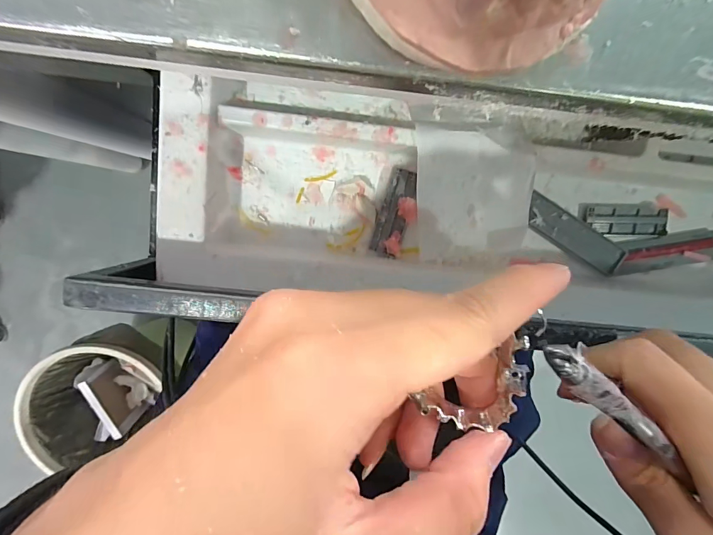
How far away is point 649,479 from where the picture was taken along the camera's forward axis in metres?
0.135

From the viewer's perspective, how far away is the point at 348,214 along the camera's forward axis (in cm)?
26.3

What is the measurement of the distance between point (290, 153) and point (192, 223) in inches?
3.19

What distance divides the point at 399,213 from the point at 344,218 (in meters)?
0.039

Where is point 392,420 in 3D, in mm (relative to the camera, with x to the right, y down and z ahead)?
(12, 51, 123)

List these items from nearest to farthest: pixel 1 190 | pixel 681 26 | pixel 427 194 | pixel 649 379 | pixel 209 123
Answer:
pixel 649 379 → pixel 209 123 → pixel 427 194 → pixel 681 26 → pixel 1 190

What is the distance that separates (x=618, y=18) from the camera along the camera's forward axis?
44.9cm

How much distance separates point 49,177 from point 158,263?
935mm

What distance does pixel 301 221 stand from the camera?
0.264 meters

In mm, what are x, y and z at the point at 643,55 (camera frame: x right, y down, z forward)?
(335, -247, 430)

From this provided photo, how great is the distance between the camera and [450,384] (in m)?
0.127

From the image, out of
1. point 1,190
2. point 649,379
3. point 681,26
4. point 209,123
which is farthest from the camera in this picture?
point 1,190

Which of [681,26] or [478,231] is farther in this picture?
[681,26]

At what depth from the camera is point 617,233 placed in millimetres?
273

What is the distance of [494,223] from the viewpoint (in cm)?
25.5

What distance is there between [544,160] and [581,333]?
11.2cm

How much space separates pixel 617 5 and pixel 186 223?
21.90 inches

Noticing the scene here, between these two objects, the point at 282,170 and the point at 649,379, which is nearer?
the point at 649,379

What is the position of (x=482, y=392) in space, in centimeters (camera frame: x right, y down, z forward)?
(4.1, 4.0, 11.9)

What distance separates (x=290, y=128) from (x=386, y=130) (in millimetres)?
59

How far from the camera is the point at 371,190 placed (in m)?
0.259

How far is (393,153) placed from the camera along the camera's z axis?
25.8cm

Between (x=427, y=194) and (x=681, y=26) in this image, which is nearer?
(x=427, y=194)
